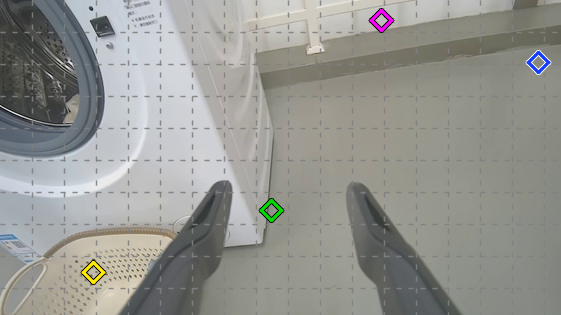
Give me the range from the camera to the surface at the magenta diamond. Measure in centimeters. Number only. 112.0
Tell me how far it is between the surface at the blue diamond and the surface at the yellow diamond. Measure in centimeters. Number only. 132.2
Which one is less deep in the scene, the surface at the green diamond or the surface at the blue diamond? surface at the green diamond
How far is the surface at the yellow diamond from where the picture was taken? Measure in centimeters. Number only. 57.1
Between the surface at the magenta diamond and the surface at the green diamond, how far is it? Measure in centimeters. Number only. 91.2
